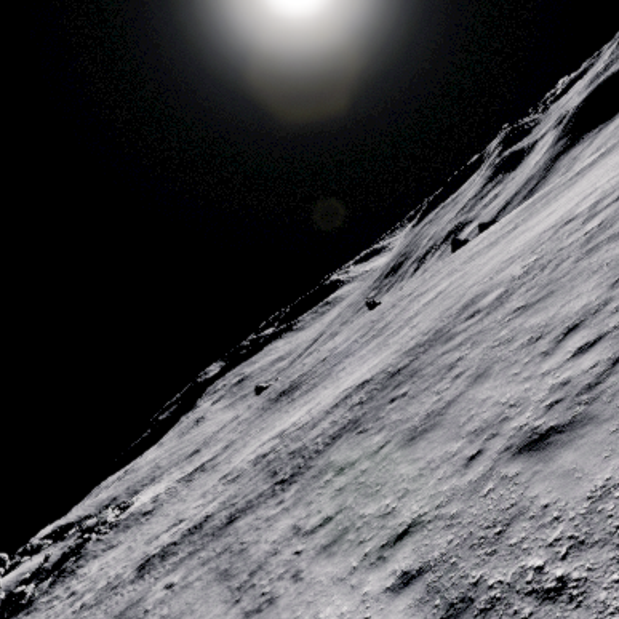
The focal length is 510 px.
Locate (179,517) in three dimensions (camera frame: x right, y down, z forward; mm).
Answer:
(-6286, 10186, 26459)

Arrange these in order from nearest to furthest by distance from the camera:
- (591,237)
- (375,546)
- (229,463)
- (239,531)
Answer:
1. (375,546)
2. (591,237)
3. (239,531)
4. (229,463)

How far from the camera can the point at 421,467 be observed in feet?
28.6

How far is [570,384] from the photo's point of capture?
6838 mm

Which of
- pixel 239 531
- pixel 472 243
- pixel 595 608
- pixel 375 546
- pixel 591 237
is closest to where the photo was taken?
pixel 595 608

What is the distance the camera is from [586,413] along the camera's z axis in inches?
234

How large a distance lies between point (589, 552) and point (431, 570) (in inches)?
85.2

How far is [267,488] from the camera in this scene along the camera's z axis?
17137mm

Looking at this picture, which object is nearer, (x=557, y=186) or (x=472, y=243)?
(x=557, y=186)

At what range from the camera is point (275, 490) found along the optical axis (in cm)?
1605

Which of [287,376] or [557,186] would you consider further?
[287,376]

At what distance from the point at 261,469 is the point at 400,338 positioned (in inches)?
318

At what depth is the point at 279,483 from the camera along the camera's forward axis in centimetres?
1649

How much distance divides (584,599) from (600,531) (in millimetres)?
625

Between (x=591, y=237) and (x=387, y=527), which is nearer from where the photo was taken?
(x=387, y=527)

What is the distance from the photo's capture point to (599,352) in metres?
6.92

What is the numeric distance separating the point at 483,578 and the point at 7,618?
133 feet

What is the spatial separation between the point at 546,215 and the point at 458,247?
35009 millimetres

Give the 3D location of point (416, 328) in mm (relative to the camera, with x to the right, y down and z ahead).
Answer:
(4653, 781, 21762)

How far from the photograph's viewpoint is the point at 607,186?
1603 centimetres

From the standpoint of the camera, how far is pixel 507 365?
9.46 meters

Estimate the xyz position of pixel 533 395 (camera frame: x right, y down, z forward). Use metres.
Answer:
(3.34, 1.27, 7.49)

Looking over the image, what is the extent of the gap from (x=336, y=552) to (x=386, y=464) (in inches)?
85.0
